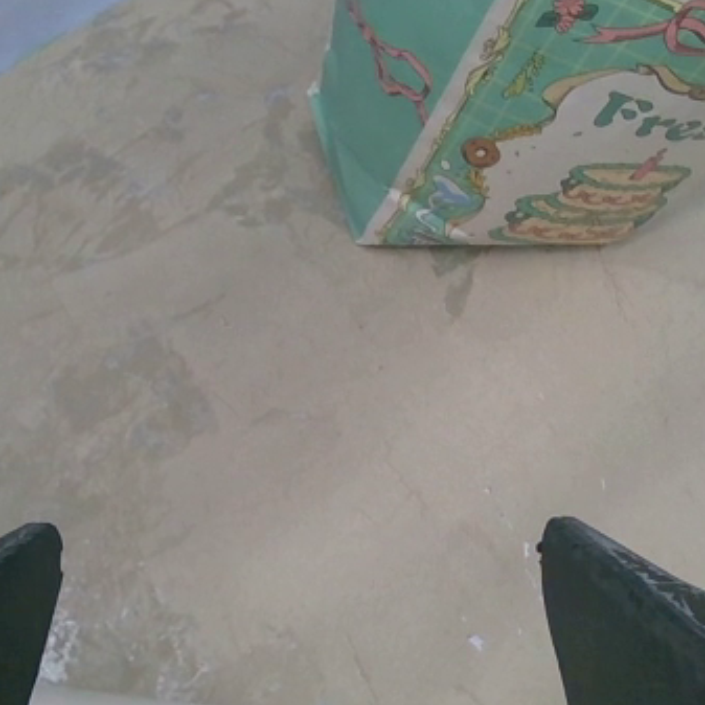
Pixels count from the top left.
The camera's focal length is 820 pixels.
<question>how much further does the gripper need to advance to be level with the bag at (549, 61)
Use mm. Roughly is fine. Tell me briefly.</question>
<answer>Roughly 246 mm ahead of the tips.</answer>
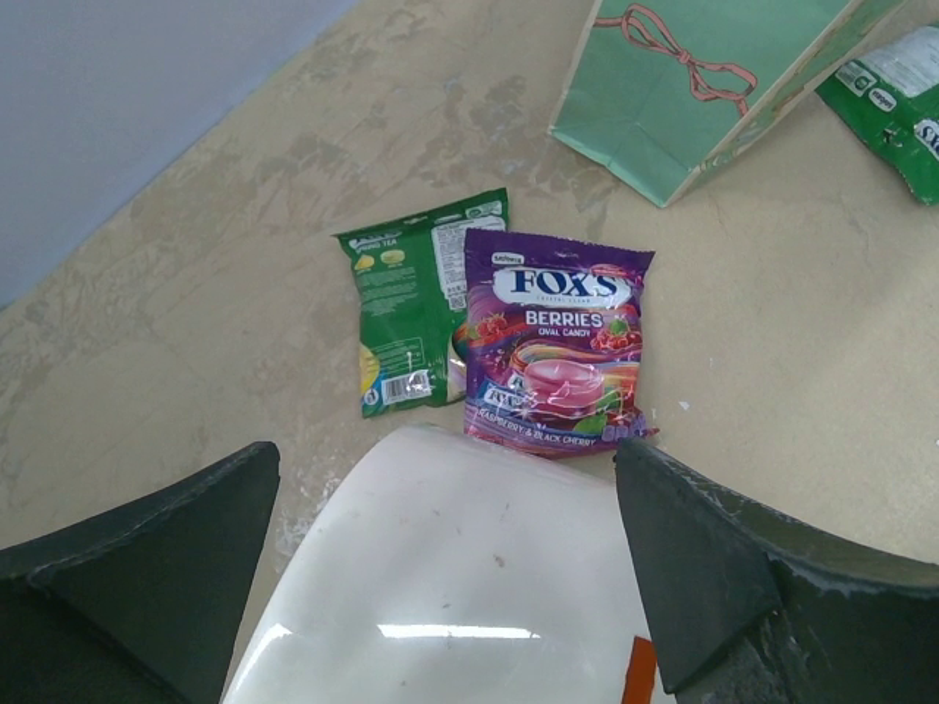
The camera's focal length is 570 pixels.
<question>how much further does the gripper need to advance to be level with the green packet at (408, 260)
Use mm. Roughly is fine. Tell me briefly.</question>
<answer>Roughly 267 mm ahead of the tips.</answer>
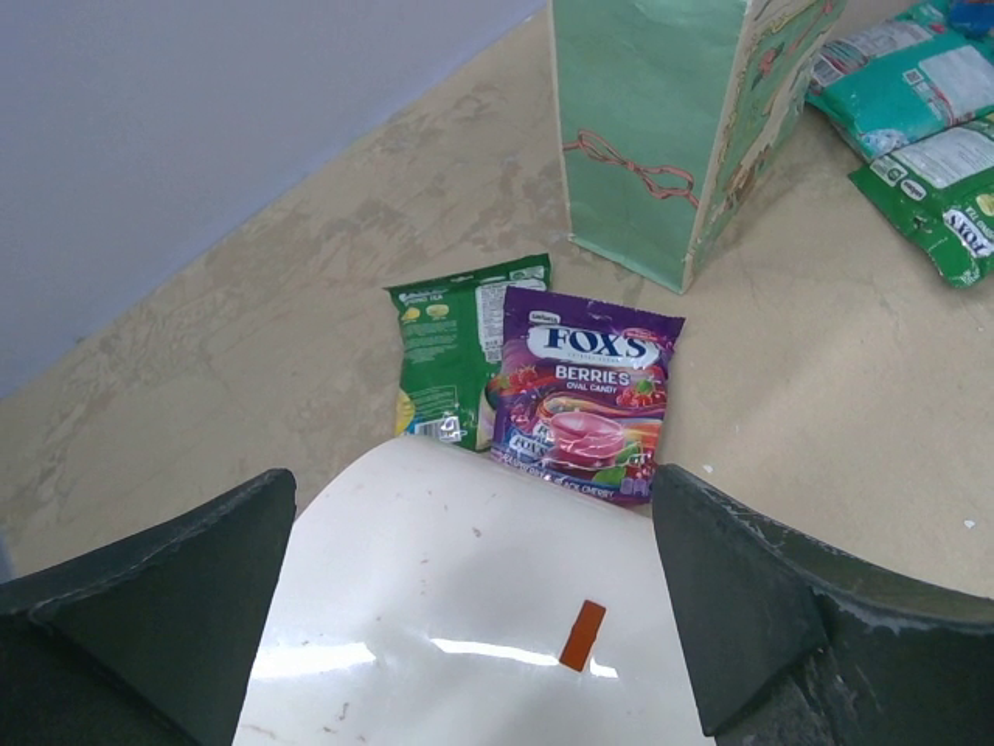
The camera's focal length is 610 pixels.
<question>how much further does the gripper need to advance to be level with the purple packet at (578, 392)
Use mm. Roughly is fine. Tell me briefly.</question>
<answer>Roughly 202 mm ahead of the tips.</answer>
